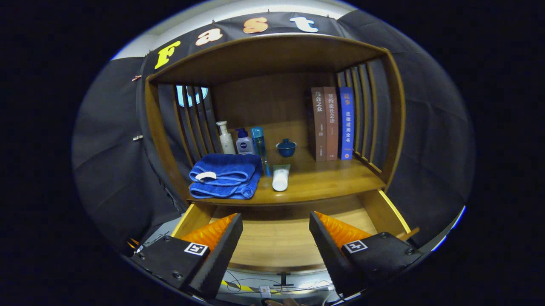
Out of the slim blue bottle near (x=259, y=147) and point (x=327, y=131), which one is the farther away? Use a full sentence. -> For the slim blue bottle near (x=259, y=147) versus point (x=327, y=131), the deeper object is the slim blue bottle near (x=259, y=147).
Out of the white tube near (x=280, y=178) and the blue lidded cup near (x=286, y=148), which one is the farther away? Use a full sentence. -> For the white tube near (x=280, y=178) versus the blue lidded cup near (x=286, y=148), the deeper object is the blue lidded cup.
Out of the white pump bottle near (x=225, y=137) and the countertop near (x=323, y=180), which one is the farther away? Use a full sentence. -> For the white pump bottle near (x=225, y=137) versus the countertop near (x=323, y=180), the deeper object is the white pump bottle.
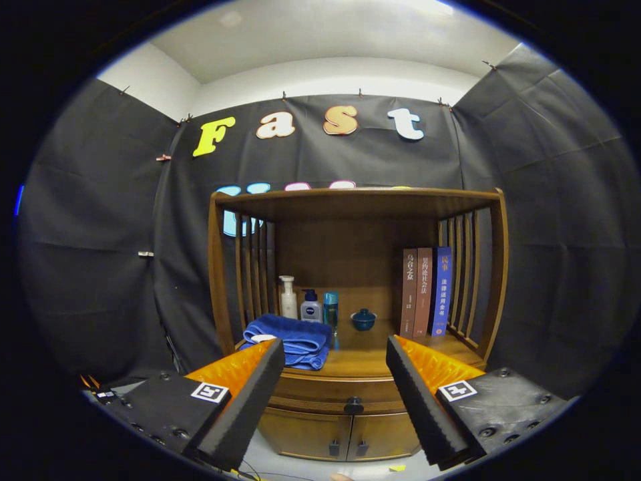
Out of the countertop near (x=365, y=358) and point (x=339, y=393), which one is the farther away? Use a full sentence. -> For the countertop near (x=365, y=358) versus point (x=339, y=393), the deeper object is the countertop near (x=365, y=358).
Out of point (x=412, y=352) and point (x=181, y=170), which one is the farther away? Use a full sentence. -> For point (x=412, y=352) versus point (x=181, y=170), the deeper object is point (x=181, y=170).
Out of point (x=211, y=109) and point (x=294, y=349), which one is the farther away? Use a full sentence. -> For point (x=211, y=109) versus point (x=294, y=349), the deeper object is point (x=211, y=109).
